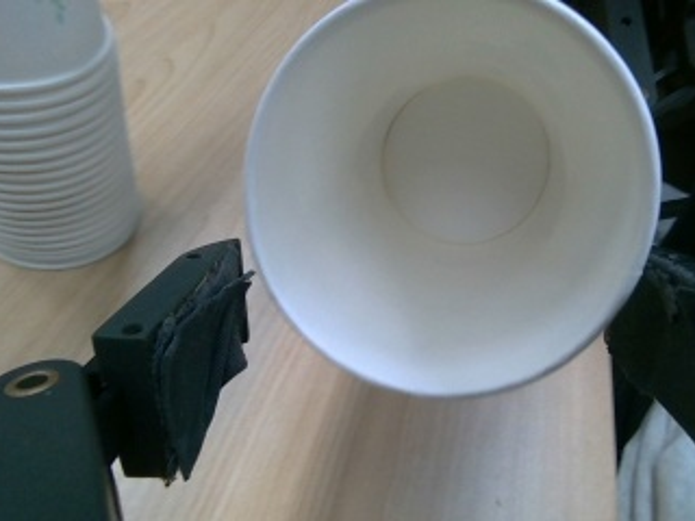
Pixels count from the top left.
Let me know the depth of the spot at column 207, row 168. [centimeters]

29.7 cm

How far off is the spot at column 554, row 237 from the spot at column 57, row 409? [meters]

0.090 m

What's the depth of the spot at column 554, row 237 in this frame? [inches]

3.8 in

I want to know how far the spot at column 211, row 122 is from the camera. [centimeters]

32.1 cm

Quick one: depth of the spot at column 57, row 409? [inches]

2.4 in

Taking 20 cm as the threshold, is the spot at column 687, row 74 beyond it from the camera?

no

